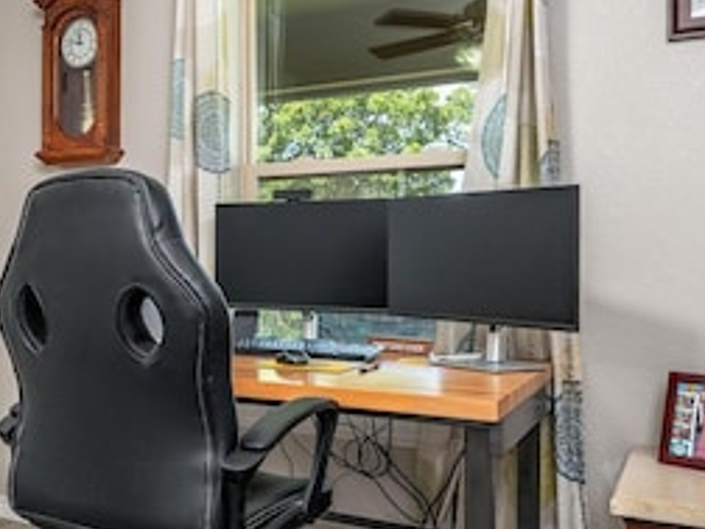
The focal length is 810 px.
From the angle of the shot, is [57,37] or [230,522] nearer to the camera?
[230,522]

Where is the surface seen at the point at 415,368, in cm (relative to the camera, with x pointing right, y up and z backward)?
(15, -28, -225)

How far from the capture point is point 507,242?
2.24 meters

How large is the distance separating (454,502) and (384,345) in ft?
1.65

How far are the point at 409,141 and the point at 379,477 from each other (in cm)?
108

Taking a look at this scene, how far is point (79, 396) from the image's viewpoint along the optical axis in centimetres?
144

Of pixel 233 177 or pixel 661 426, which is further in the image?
pixel 233 177

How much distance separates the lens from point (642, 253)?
239cm

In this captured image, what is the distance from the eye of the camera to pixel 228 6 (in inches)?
112

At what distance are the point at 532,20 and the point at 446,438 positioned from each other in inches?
47.6

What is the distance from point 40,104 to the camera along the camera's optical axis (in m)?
3.10

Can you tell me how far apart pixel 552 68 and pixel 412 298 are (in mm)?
761

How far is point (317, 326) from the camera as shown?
2621 mm

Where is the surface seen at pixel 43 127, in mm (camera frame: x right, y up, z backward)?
(-1256, 557, -3072)

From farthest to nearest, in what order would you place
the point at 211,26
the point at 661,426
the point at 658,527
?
the point at 211,26 → the point at 661,426 → the point at 658,527

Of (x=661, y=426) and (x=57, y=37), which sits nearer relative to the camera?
(x=661, y=426)

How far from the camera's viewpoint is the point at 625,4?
7.83 ft

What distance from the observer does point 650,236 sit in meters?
2.38

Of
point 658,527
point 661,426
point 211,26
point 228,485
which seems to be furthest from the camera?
point 211,26

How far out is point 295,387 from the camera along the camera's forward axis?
188cm

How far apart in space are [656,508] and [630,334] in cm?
65

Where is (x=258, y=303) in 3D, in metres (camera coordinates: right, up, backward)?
(-0.31, -0.13, -2.57)

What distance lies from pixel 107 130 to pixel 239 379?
1.42 meters
